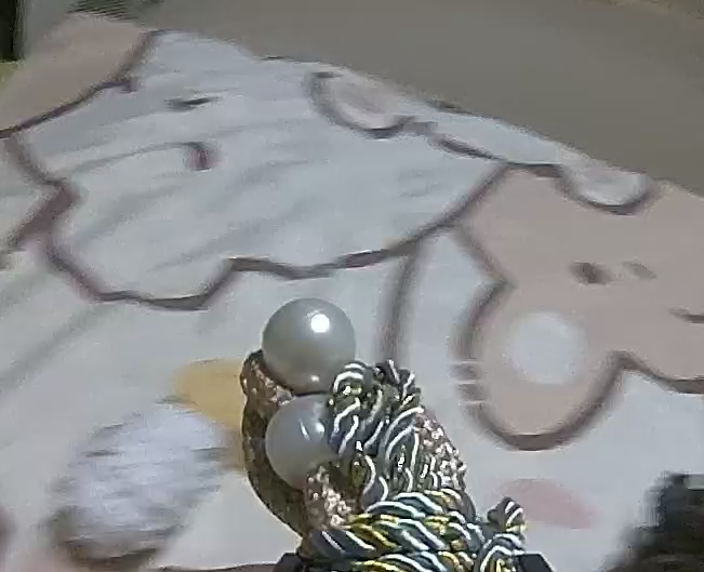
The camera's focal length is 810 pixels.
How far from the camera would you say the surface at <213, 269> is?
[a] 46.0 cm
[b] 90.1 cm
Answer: [a] 46.0 cm
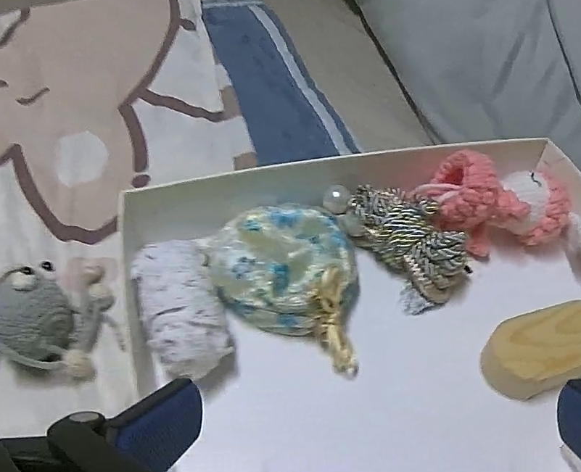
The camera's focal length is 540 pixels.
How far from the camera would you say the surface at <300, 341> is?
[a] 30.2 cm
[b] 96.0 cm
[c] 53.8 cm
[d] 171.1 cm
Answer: [a] 30.2 cm
